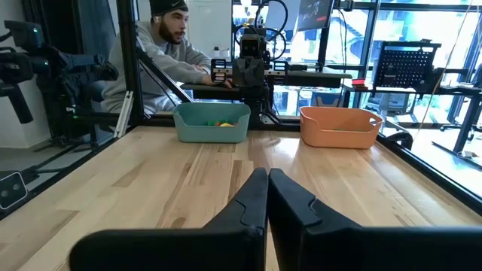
Is the teal tray located at (194, 114) too wide for the jaws at an opening of 30 centimetres? Return a boolean.
=> False
The teal tray located at (194, 114) stays where it is. Does the orange tray located at (335, 125) need to be moved left or right to reach it?
=> left
